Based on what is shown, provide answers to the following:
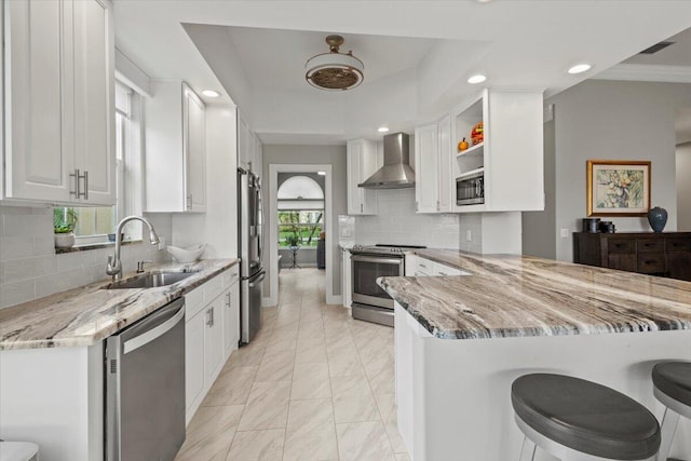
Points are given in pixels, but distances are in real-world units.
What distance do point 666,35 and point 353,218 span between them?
375cm

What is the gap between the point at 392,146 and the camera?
4.62 m

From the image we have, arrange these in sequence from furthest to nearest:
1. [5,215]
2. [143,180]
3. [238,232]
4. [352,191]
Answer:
[352,191]
[238,232]
[143,180]
[5,215]

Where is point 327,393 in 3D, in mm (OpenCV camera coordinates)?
(-131, 1200, 2539)

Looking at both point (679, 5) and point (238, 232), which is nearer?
point (679, 5)

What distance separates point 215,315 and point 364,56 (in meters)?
2.93

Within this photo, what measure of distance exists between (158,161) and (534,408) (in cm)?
296

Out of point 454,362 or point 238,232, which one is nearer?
point 454,362

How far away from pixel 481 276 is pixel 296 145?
3.77 meters

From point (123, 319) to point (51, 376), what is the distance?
0.26 m

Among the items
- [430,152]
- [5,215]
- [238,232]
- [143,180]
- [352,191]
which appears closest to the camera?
[5,215]

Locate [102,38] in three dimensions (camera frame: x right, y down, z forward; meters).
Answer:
(-1.22, -0.96, 1.72)

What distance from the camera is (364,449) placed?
191 centimetres

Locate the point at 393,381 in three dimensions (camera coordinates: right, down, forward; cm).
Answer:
(37, 118, 269)

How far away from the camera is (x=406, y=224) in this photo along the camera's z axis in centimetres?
480

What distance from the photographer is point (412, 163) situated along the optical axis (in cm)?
467

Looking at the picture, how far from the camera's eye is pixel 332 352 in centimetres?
334

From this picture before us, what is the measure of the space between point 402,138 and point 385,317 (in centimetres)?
231

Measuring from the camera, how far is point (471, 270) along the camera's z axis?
2393mm

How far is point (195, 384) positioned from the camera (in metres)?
2.19

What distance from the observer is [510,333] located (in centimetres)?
105

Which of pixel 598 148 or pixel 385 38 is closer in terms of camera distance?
pixel 385 38

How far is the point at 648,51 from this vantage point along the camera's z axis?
363 cm
